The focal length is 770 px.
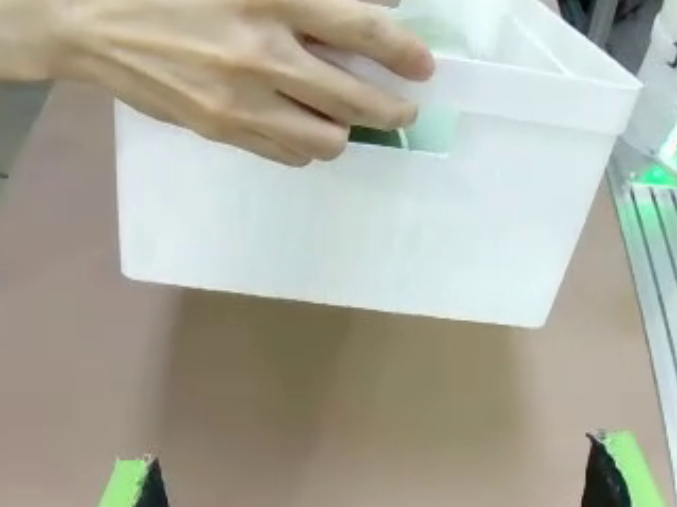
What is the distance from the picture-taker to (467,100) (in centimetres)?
36.0

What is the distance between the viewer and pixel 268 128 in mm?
297

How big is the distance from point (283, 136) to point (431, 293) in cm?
17.8

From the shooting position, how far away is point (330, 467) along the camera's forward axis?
54.8 centimetres

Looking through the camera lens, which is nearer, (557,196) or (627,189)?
(557,196)

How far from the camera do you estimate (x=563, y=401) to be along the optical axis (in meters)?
0.595

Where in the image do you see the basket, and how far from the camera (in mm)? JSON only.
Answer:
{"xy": [484, 202], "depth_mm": 404}

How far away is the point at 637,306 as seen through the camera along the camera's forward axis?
0.660 m

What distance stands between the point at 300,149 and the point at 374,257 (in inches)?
5.20

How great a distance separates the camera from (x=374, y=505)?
1.742ft

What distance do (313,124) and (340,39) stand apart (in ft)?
0.120

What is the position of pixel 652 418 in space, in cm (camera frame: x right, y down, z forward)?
(25.7, 13.6, 58.5)

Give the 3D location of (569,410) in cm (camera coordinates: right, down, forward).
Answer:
(18.5, 12.6, 58.9)

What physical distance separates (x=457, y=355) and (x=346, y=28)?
389 millimetres

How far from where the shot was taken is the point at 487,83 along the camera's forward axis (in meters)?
0.352

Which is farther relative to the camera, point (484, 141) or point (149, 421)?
point (149, 421)

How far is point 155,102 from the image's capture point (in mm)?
290

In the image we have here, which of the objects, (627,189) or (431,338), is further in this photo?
(627,189)
